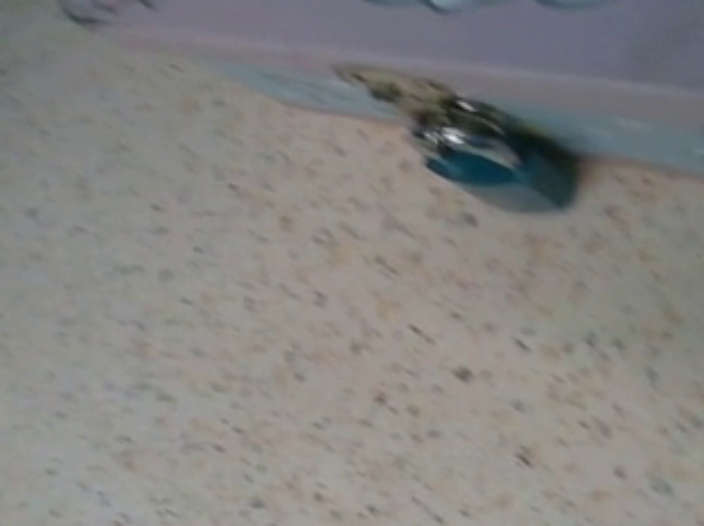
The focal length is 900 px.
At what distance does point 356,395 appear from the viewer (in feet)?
0.76

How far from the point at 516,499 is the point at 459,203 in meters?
0.07

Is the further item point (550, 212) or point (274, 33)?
point (550, 212)

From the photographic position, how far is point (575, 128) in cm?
17.0

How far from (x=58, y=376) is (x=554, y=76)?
0.22 m

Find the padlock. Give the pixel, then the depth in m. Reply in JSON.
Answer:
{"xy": [497, 151], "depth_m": 0.181}

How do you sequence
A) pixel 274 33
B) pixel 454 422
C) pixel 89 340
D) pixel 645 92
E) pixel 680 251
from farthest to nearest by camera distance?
1. pixel 89 340
2. pixel 454 422
3. pixel 680 251
4. pixel 274 33
5. pixel 645 92

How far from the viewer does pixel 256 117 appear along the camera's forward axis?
26.3 centimetres

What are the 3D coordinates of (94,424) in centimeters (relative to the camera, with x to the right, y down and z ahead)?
(-8.4, 5.3, 28.2)

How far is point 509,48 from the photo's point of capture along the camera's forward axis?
138 millimetres

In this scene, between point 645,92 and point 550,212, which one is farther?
point 550,212

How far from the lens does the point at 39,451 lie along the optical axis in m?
0.29

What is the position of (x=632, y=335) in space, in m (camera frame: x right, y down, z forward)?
(0.058, 0.016, 0.196)

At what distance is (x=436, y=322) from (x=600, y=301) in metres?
0.04

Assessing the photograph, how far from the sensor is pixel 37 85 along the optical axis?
1.057 feet

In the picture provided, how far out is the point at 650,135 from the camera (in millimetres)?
160

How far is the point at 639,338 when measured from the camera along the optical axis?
0.641 ft

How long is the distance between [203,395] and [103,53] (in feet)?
0.41
